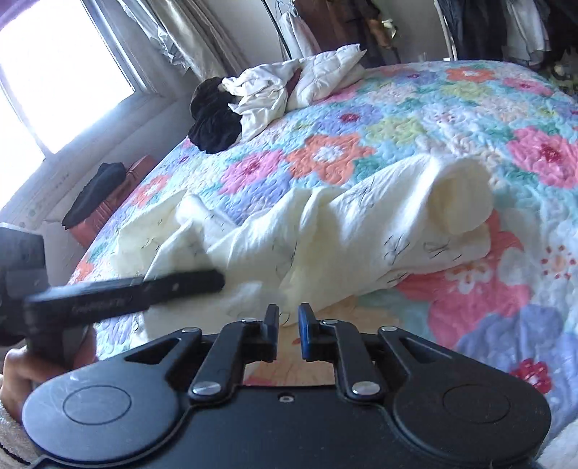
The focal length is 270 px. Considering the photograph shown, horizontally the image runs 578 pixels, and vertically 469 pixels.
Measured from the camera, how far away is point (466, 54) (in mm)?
731

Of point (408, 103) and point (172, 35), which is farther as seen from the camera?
point (172, 35)

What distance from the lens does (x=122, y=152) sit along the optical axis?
111.4 cm

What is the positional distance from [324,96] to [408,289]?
2.074ft

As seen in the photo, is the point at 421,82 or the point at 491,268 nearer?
the point at 491,268

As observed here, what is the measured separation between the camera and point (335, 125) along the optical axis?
0.537 m

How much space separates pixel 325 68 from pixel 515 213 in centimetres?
67.1

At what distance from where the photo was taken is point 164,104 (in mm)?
1296

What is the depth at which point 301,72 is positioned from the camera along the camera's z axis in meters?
0.726

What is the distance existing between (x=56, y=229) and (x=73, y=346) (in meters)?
1.094

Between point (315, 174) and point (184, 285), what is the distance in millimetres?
324

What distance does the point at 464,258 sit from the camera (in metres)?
0.221

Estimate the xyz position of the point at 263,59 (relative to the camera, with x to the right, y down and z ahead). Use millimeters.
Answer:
(-135, -1206, 1384)

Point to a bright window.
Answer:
(54,72)

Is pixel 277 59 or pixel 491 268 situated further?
pixel 277 59

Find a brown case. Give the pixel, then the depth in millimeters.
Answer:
(108, 202), 817 millimeters

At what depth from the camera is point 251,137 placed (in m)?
0.698

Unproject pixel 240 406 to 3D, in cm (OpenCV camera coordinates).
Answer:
(-1.0, 3.4, 5.2)

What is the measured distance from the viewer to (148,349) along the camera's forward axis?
0.237 ft
